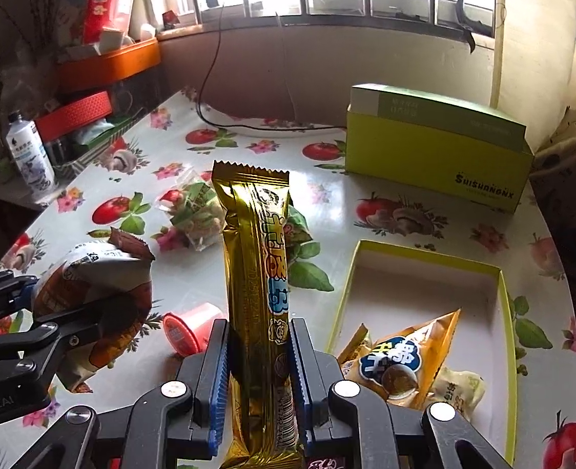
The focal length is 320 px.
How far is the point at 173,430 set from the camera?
0.209 ft

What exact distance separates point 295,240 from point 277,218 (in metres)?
0.21

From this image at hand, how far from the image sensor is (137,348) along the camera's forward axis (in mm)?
253

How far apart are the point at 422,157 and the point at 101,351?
1.380 ft

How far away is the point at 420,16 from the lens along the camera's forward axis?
1.697 ft

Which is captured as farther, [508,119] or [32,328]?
[508,119]

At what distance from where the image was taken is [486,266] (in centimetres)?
26.5

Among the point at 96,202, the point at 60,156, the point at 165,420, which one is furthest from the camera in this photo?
the point at 60,156

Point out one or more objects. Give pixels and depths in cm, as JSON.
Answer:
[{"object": "long gold snack bar", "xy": [259, 309], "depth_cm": 11.0}, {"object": "pale packet", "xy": [458, 386], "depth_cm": 19.0}, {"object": "yellow tray", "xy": [507, 309], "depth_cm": 22.5}, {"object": "green-yellow box", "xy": [438, 155], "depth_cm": 38.5}, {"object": "small red cup", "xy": [189, 332], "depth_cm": 22.4}, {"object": "orange bag", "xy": [402, 355], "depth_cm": 16.5}]

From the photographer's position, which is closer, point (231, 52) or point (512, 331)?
point (512, 331)

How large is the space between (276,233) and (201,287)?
0.692 ft

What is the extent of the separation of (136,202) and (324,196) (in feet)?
0.90

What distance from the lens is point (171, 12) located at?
0.69 meters

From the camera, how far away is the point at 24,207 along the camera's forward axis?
1.690ft

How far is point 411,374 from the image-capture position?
154 millimetres

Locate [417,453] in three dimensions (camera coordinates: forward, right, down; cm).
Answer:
(6.3, 3.5, 5.6)

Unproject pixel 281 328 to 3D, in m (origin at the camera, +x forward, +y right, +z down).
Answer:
(0.109, -0.002, 0.033)

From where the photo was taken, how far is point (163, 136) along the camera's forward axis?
586mm
